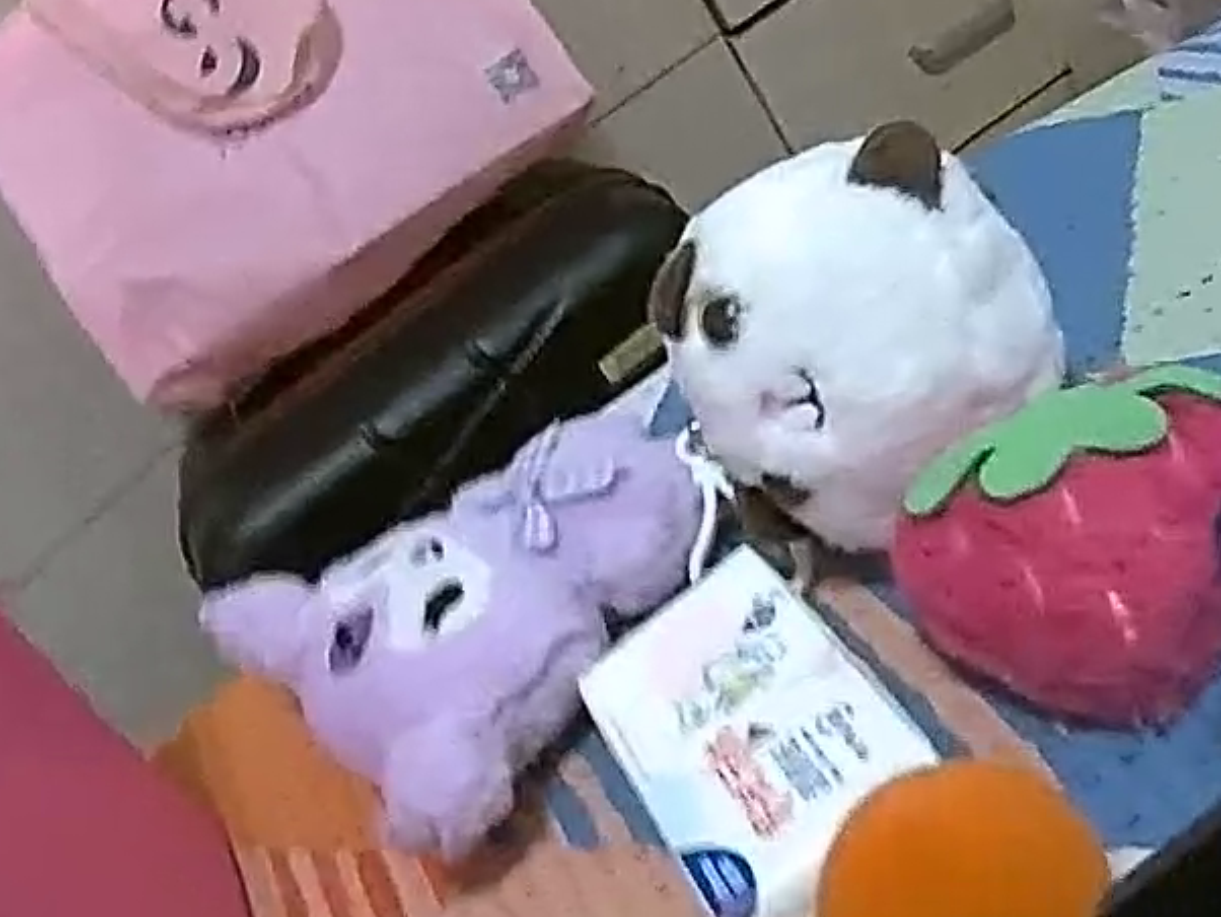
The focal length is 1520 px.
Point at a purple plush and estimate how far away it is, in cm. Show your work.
Position in the image: (453, 642)
Opposite edges: (318, 742), (656, 438)
Size in the image = sqrt((656 - 318)^2 + (742 - 438)^2) = 455 px
Physical size ≈ 9.1 cm
Distance from the camera = focal length * physical size / size in the image = 1520 * 9.1 / 455 = 30.4 cm
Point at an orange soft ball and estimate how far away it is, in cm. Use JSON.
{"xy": [960, 909], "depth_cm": 18.2}
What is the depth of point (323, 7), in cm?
76.1
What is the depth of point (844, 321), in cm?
24.3
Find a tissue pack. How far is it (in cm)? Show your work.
Position in the image: (753, 733)
Opposite edges: (658, 836), (853, 649)
Size in the image = sqrt((853 - 658)^2 + (836 - 649)^2) = 270 px
Physical size ≈ 4.3 cm
Distance from the camera = focal length * physical size / size in the image = 1520 * 4.3 / 270 = 24.2 cm
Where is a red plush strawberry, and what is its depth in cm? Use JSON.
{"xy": [1088, 565], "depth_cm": 21.7}
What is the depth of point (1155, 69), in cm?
38.5
